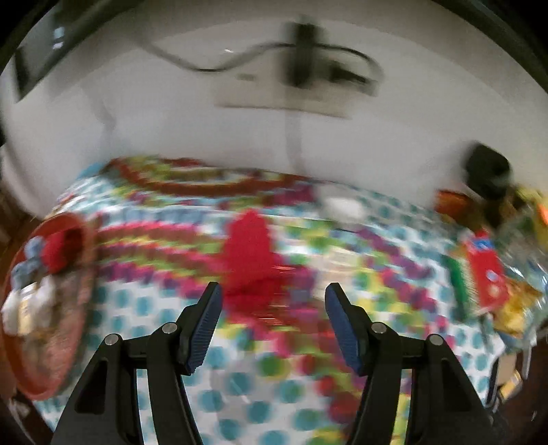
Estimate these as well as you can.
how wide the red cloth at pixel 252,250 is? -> ~51mm
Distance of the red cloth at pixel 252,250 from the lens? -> ~184mm
